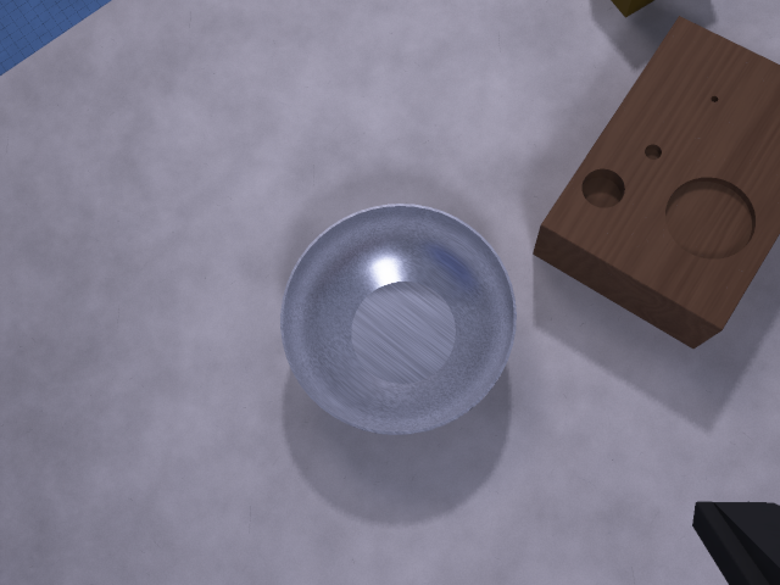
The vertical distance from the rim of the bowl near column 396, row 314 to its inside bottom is 0.05m.
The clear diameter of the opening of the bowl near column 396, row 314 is 0.14m.
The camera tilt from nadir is 16°.
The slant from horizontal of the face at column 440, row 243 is 51°.
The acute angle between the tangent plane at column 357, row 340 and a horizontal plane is 2°.
